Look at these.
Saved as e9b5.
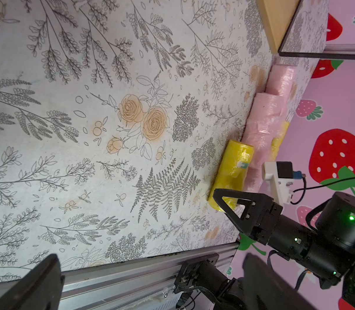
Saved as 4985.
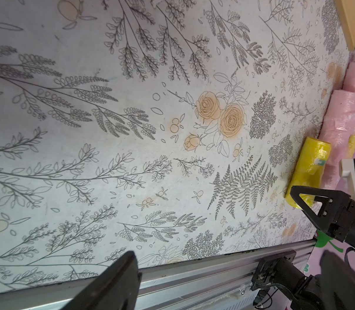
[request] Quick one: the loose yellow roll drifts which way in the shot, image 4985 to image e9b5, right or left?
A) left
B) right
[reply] A)
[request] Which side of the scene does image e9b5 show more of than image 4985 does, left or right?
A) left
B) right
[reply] B)
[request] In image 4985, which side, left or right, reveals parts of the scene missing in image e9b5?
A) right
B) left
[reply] B)
